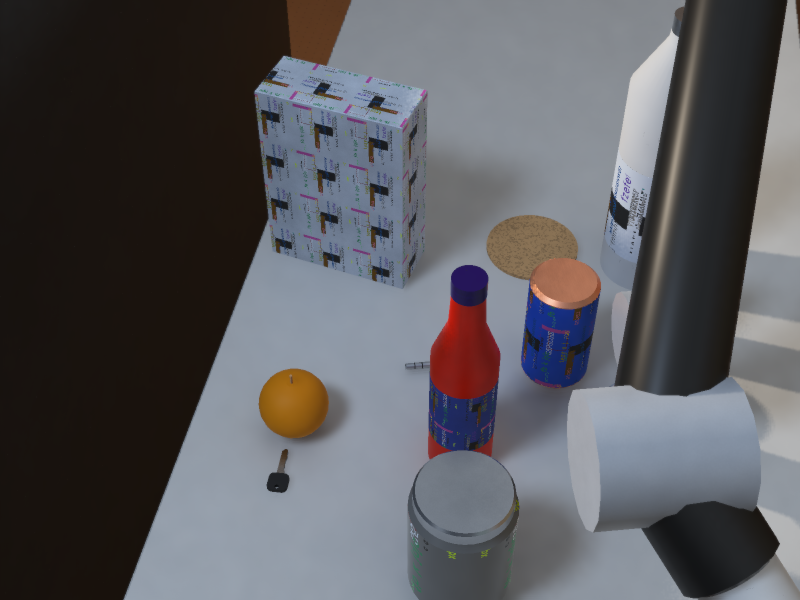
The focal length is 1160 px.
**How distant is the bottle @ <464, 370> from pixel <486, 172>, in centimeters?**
45.7

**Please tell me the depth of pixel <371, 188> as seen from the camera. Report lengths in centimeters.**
115.3

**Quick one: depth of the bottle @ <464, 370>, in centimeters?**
96.7

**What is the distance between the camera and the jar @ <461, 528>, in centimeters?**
88.7

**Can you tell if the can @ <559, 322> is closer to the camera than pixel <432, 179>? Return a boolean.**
true

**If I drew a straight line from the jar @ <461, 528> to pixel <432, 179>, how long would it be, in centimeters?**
57.1

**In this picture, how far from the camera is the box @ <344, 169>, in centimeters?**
114.9

